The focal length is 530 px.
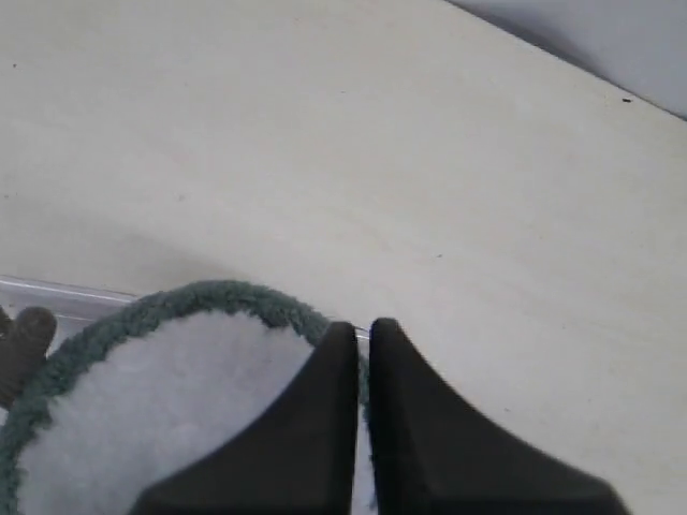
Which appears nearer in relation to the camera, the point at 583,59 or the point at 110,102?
the point at 110,102

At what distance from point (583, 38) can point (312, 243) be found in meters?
0.226

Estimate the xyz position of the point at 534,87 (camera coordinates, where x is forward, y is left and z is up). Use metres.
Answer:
(0.368, -0.132, 0.103)

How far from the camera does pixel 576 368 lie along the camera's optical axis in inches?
14.34

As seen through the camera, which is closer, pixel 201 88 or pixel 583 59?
pixel 201 88

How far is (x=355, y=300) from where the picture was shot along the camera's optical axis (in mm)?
331

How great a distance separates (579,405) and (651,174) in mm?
173

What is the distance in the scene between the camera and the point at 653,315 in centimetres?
38.1

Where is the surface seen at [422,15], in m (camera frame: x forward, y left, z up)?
(0.351, -0.053, 0.146)

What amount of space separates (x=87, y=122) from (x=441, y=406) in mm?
287

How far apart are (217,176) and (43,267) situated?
0.106 metres

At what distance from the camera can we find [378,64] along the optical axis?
34.2 cm

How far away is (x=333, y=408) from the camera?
0.259 feet

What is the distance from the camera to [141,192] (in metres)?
0.305

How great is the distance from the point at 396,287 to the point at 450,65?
152 millimetres

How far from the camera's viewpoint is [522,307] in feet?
1.173

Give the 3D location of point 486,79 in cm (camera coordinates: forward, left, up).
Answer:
(36.0, -9.8, 10.6)

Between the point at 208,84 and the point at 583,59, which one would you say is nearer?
the point at 208,84

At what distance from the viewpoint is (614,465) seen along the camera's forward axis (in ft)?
1.202

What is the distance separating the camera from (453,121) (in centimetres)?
35.3
